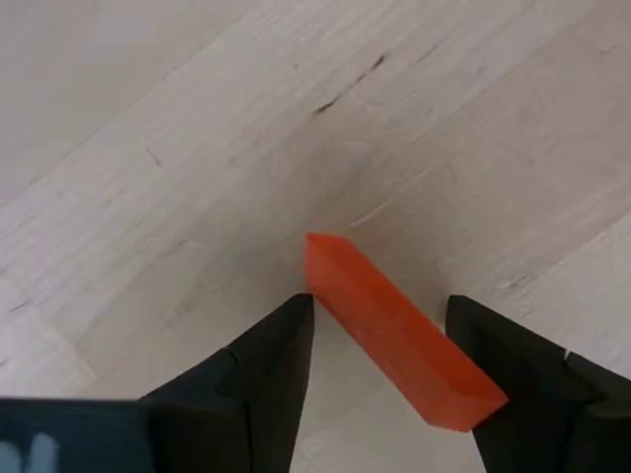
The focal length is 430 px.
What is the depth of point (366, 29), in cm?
9.2
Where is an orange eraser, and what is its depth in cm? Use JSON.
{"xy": [444, 385], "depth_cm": 7.1}
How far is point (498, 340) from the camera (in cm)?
7.7
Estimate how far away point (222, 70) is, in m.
0.093
